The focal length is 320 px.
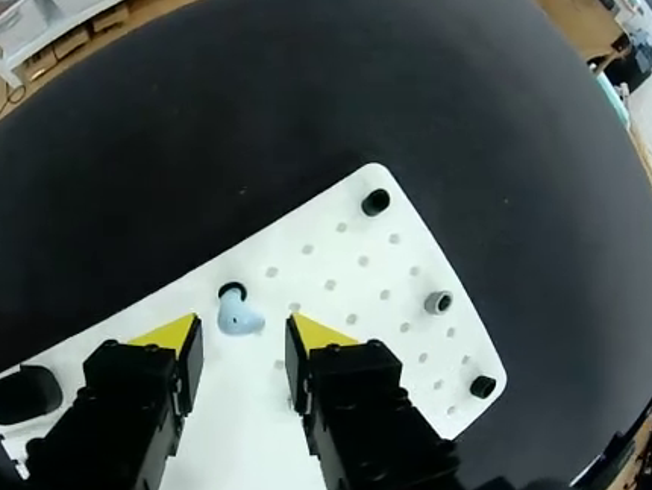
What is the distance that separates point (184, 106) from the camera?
0.161 metres

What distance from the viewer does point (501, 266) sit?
176 millimetres

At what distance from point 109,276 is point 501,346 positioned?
0.226 metres

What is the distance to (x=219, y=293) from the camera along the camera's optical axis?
131 mm

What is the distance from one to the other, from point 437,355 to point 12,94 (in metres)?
1.762

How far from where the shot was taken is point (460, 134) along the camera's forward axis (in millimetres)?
187

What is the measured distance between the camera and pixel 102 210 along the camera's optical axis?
144mm

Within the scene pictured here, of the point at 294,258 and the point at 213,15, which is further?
the point at 213,15

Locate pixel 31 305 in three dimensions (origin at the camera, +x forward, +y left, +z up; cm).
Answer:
(12.6, 16.6, -4.4)

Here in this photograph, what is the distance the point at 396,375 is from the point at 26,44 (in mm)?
1629

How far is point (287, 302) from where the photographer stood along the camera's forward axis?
0.147m

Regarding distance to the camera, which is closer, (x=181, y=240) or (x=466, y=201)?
(x=181, y=240)

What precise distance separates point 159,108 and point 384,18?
0.582 ft

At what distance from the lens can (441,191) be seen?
0.177 metres

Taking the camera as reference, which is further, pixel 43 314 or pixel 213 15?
pixel 213 15

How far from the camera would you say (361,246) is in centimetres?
15.7

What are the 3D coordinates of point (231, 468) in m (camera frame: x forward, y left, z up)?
(0.128, 0.039, -0.114)

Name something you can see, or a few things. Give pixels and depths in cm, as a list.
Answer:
- pale blue earbud (238, 319): 11.2 cm
